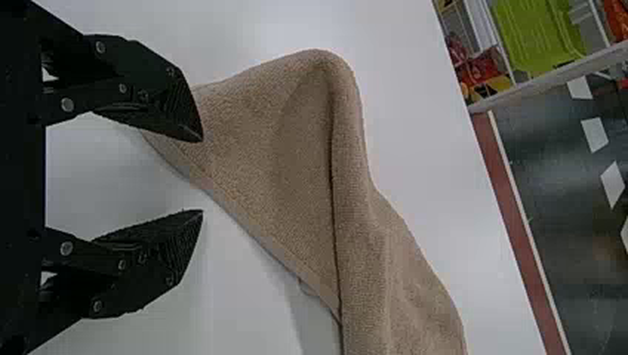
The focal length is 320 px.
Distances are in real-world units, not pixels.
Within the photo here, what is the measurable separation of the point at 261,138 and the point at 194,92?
5.7 centimetres

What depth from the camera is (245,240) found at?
224 mm

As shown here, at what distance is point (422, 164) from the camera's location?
1.272 feet

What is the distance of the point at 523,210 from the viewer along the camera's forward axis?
8.930 ft

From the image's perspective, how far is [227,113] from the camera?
9.06 inches

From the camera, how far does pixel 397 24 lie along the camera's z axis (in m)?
0.434

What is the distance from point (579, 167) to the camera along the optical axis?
4.385m

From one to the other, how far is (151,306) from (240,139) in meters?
0.121

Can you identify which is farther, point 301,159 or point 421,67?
point 421,67

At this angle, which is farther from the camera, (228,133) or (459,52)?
(459,52)

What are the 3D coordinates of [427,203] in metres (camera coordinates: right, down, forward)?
(0.132, 0.032, 0.374)

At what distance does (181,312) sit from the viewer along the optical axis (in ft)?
0.614

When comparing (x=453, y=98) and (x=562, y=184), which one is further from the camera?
(x=562, y=184)

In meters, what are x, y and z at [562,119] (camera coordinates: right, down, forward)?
(3.460, -0.798, 4.433)

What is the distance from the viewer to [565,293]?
2886 millimetres

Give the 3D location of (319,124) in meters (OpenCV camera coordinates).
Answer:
(0.004, -0.042, 0.263)

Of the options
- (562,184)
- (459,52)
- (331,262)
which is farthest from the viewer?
(562,184)

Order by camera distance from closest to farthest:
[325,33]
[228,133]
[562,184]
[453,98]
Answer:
[228,133]
[325,33]
[453,98]
[562,184]

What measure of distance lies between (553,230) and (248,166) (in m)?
3.761

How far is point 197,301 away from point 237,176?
8.5 cm

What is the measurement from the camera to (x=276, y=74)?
9.69 inches

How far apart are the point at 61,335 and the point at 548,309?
3.291 metres

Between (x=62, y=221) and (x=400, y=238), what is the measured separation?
258 millimetres
